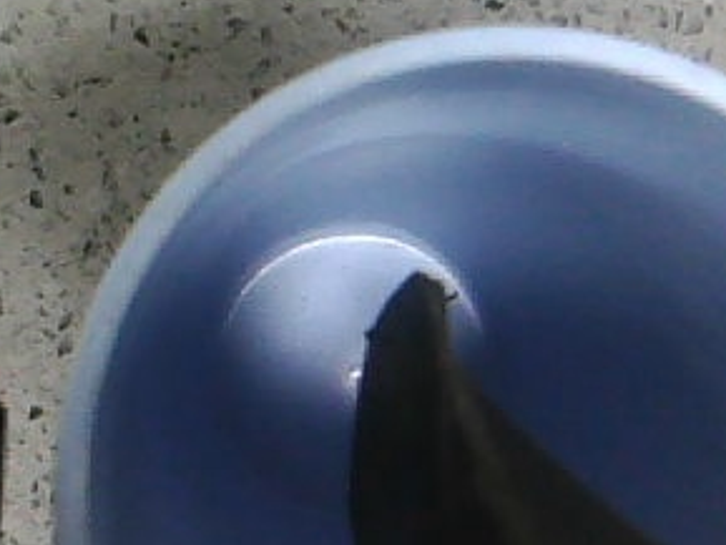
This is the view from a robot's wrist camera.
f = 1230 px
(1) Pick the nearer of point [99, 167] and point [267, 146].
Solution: Point [267, 146], it seems.
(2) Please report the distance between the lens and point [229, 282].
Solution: Its depth is about 203 millimeters.
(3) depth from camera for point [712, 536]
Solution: That's 146 millimeters.
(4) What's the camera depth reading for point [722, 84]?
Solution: 108 millimeters or so.
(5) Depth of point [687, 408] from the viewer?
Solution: About 151 millimeters from the camera.
